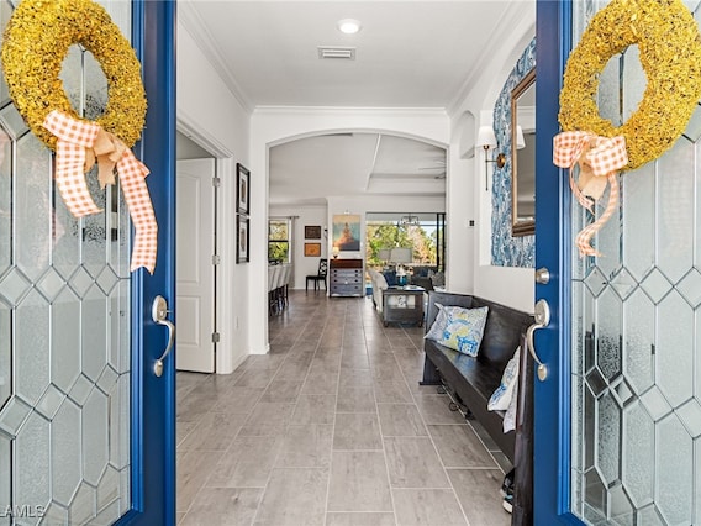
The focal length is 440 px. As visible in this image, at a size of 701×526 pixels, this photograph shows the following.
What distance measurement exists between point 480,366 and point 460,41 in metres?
2.46

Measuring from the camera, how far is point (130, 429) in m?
1.19

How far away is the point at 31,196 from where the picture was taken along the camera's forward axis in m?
0.92

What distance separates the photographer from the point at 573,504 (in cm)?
117

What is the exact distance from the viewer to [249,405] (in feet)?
11.3

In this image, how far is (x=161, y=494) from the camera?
1.33 metres

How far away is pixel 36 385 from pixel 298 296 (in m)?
11.1

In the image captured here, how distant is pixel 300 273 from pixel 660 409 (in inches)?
536

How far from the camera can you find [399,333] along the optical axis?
6639 millimetres

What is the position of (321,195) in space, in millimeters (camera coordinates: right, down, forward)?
(-788, -1828, 12085)

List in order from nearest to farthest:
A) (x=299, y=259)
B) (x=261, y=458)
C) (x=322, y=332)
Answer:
(x=261, y=458) < (x=322, y=332) < (x=299, y=259)

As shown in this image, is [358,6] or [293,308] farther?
[293,308]

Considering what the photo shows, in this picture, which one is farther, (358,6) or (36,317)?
(358,6)

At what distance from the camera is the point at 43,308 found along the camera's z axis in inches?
37.9

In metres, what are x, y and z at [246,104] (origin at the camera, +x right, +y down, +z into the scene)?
(-1.12, -1.70, 4.79)

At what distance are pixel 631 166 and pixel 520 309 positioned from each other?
7.55 feet

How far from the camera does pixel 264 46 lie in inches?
141

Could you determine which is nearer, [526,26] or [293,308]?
[526,26]

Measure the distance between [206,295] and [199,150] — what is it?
5.12ft

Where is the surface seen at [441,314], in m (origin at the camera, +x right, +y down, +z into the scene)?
(0.78, 0.44, 3.82)

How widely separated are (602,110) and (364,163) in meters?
7.27

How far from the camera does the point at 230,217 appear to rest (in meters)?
4.45

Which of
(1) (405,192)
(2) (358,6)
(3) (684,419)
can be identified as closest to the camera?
(3) (684,419)
